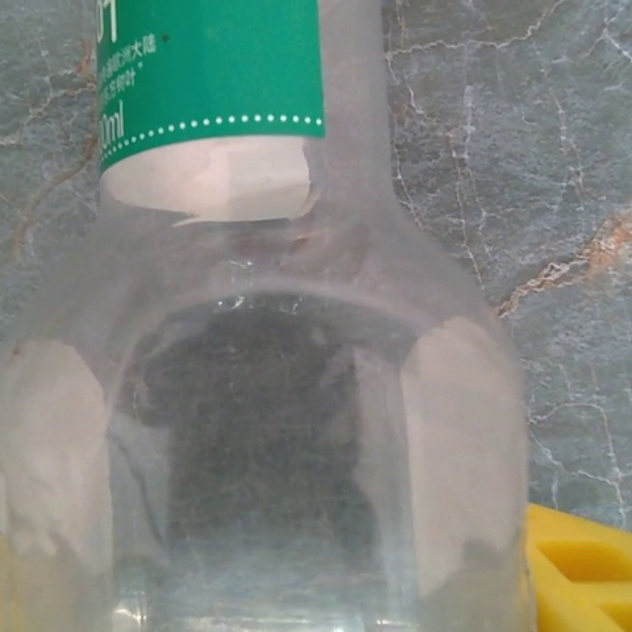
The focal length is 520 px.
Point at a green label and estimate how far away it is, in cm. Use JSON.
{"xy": [190, 69], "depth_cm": 7.0}
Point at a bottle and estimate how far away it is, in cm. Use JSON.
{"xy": [295, 494], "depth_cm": 6.0}
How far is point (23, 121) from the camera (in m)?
0.101
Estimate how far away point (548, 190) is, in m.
0.109
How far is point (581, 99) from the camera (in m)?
0.109
